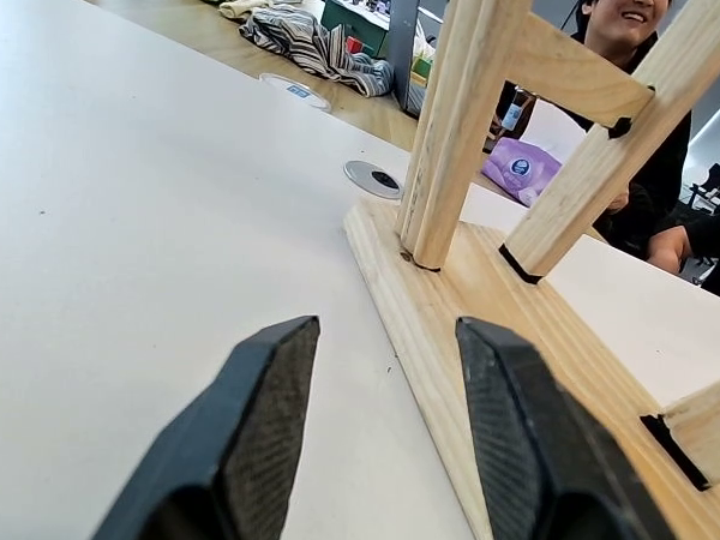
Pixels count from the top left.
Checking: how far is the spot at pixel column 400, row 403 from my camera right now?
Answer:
Approx. 16.5cm.
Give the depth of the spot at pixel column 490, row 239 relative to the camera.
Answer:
Approx. 27.9cm.
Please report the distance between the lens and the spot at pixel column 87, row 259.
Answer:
Approx. 15.9cm.
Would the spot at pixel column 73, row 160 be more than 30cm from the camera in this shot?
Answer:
No.
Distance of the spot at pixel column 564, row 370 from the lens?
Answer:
Approx. 18.1cm.
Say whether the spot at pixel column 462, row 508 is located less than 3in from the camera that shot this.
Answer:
No.
